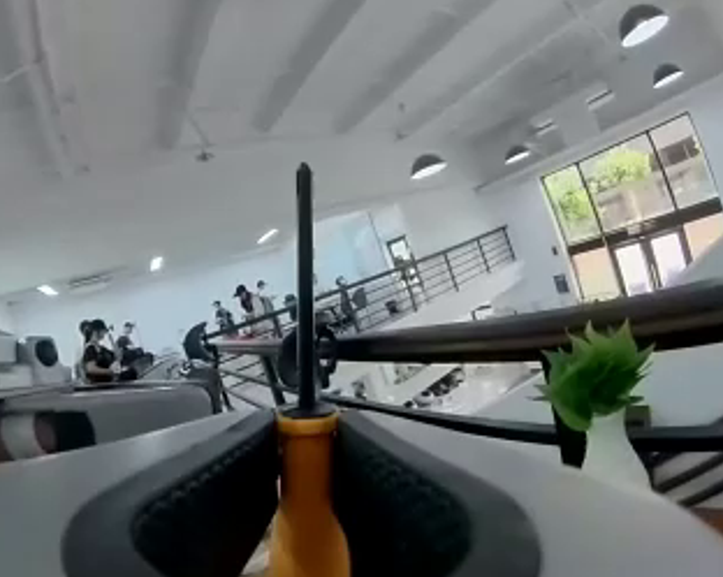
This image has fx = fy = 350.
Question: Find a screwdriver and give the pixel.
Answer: (309, 557)

